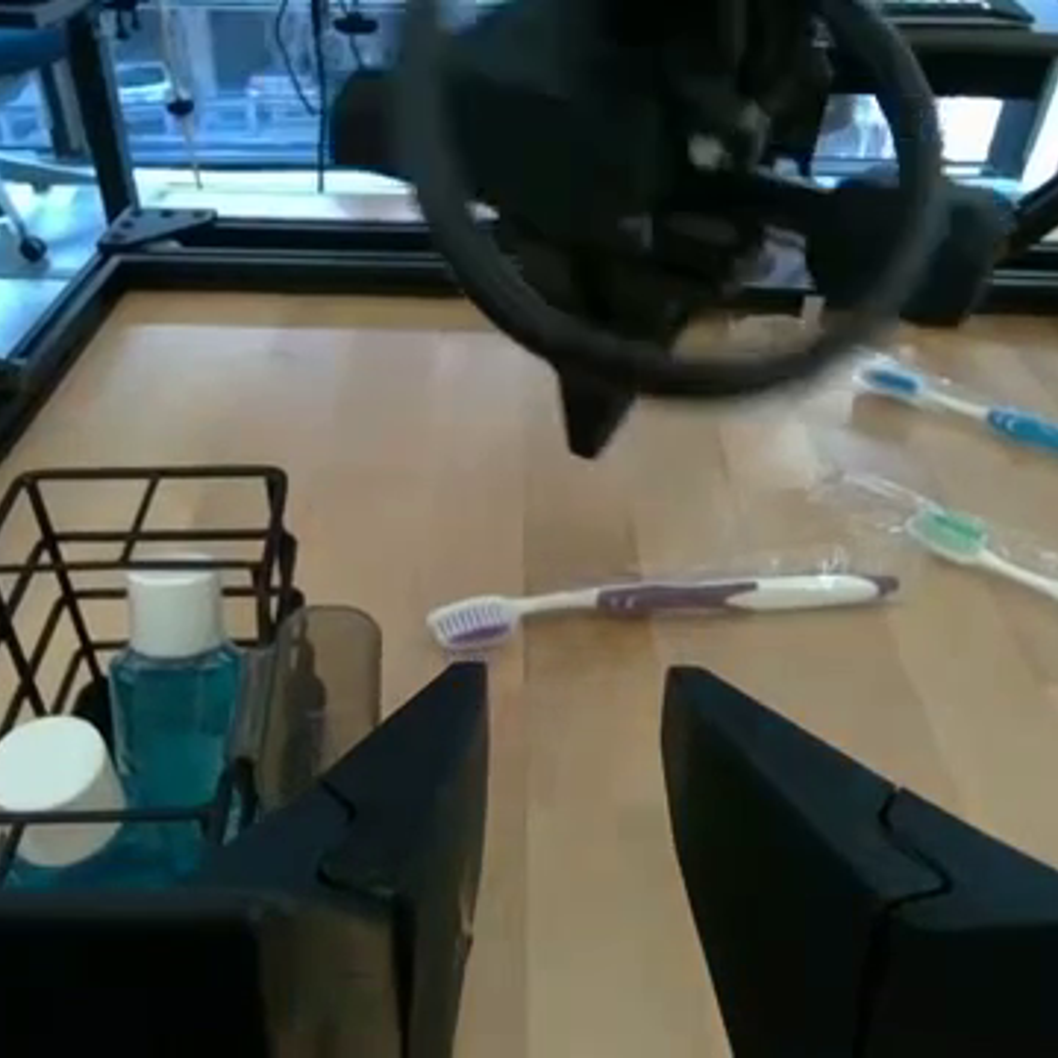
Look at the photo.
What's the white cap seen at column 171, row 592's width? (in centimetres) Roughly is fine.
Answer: about 2cm
